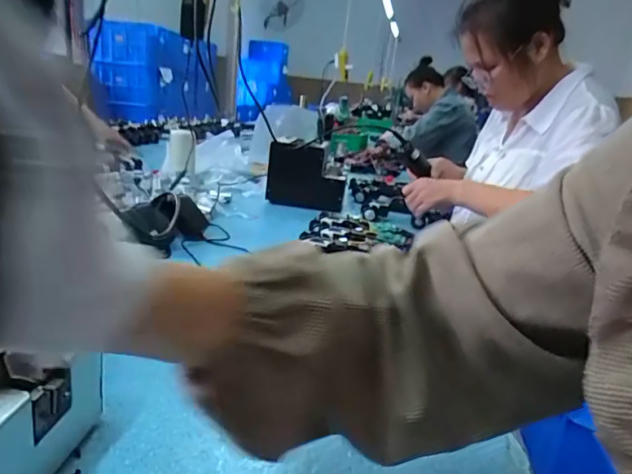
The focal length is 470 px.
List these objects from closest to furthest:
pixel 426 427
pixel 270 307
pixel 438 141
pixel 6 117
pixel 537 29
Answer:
pixel 6 117
pixel 270 307
pixel 426 427
pixel 537 29
pixel 438 141

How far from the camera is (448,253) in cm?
25.5

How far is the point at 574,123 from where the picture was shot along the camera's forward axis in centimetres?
85.4

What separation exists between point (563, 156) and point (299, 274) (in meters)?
0.792

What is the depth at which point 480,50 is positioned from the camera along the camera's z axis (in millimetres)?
879

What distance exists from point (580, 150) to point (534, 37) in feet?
0.794

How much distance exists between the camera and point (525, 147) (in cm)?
96.0

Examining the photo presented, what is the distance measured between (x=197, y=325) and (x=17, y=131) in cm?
10.8

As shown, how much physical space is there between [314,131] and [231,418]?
50.93 inches

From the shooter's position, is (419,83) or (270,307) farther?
(419,83)

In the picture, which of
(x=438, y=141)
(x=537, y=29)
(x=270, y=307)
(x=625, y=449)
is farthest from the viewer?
(x=438, y=141)

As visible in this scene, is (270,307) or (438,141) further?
(438,141)

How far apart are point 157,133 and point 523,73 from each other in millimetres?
1260

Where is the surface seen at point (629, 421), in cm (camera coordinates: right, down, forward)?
(11.6, 6.8, 17.2)

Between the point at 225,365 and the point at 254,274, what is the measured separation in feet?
0.148

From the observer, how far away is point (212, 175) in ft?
3.797

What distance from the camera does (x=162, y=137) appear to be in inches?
68.44

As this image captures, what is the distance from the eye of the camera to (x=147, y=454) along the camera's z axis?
1.117ft

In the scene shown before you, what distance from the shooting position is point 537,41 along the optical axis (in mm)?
895

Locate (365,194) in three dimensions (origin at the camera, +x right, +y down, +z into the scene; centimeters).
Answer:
(12.9, -11.2, 122.4)

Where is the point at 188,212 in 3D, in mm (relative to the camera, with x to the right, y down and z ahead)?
(-217, -42, 792)

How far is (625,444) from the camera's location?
0.175 meters

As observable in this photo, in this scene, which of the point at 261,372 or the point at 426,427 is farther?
the point at 426,427
